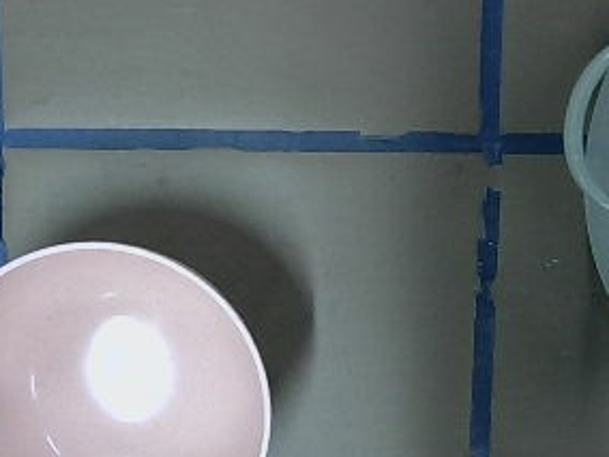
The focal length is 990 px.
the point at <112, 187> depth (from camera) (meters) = 0.486
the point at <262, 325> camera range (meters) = 0.493
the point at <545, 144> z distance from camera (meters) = 0.475
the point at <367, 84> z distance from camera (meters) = 0.474
